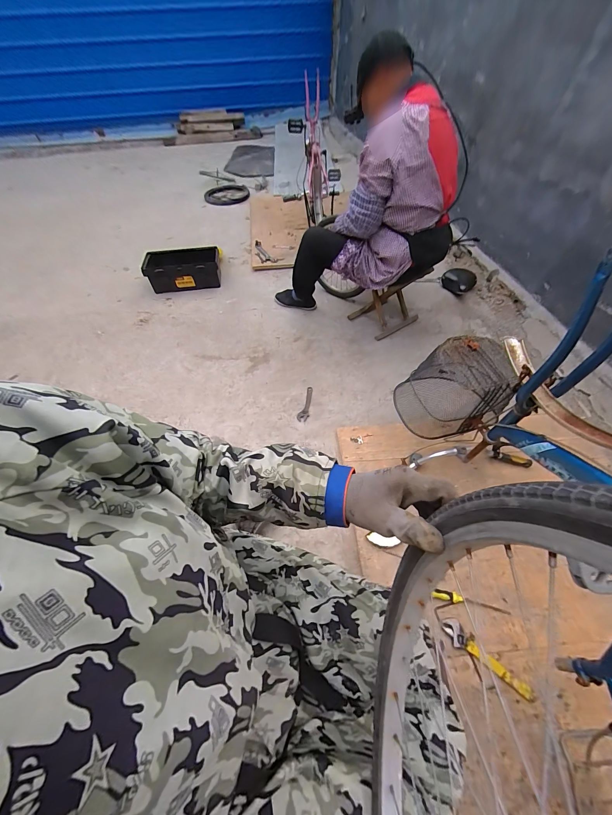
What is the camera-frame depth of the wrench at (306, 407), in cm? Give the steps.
Edge pixels: (312, 387), (298, 421)
Real size across the line of sight ≈ 16.2 cm
Size in the image = sqrt((312 - 298)^2 + (421 - 387)^2) = 37 px
Focal length ≈ 300 px
Distance = focal length * real size / size in the image = 300 * 16.2 / 37 = 131.4 cm
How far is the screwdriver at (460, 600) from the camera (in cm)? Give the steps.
Edge pixels: (431, 595), (510, 611)
Real size across the line of sight ≈ 23.3 cm
Size in the image = sqrt((510 - 431)^2 + (611 - 595)^2) = 81 px
Distance = focal length * real size / size in the image = 300 * 23.3 / 81 = 86.3 cm
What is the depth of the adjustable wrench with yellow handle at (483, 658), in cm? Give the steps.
Edge pixels: (442, 621), (530, 702)
Real size across the line of sight ≈ 31.7 cm
Size in the image = sqrt((530 - 442)^2 + (702 - 621)^2) = 120 px
Distance = focal length * real size / size in the image = 300 * 31.7 / 120 = 79.2 cm
